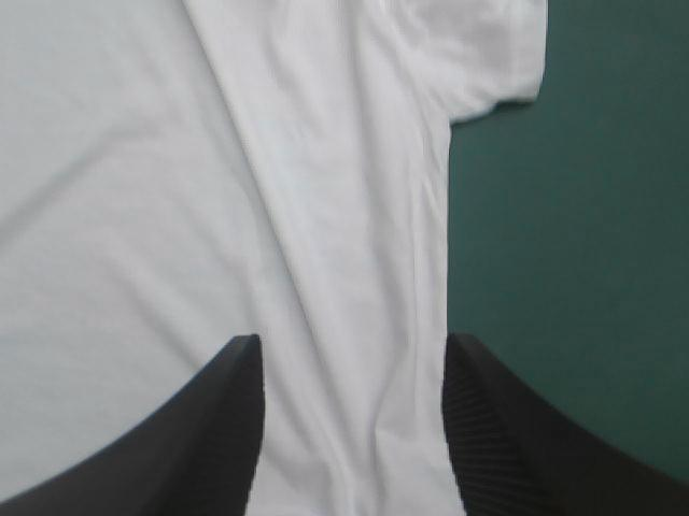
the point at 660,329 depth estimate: 32.2 cm
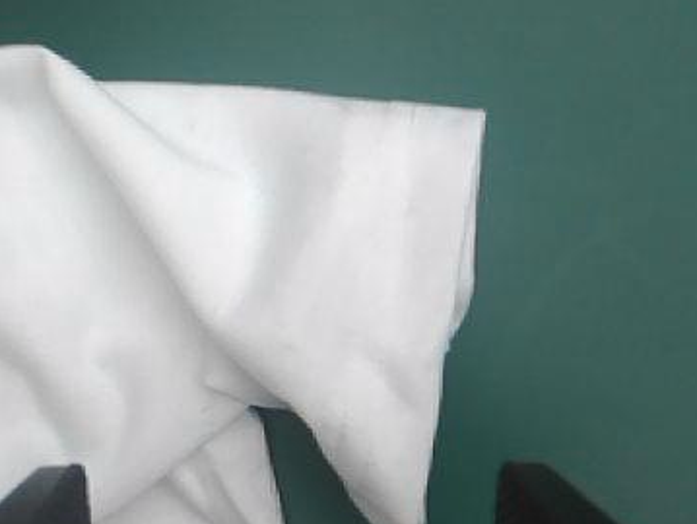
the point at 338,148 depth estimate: 21.1 cm
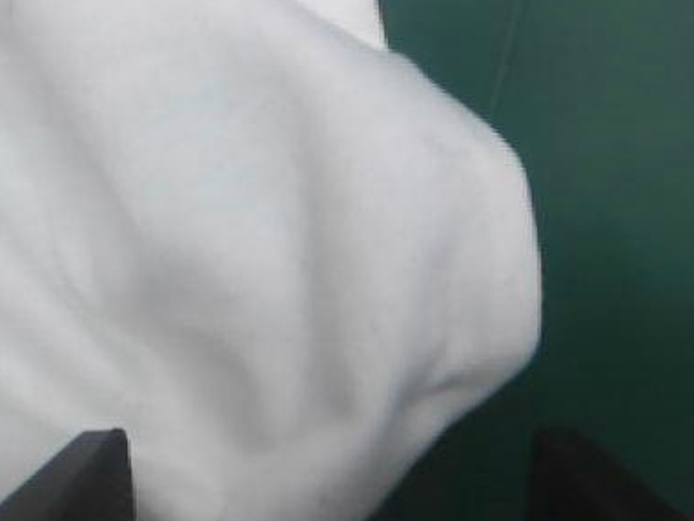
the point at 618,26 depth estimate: 12.9 cm
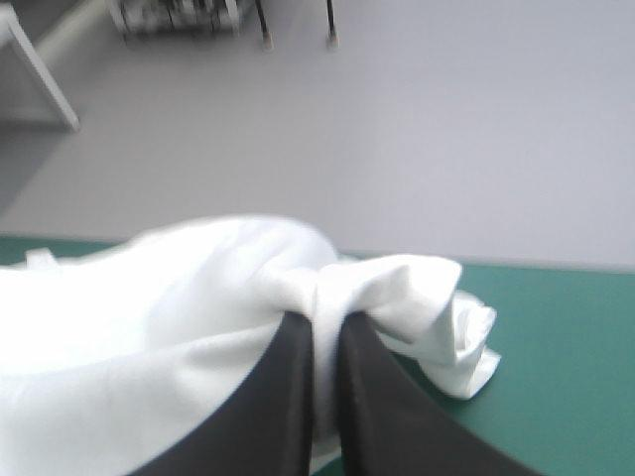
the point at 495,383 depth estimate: 49.4 cm
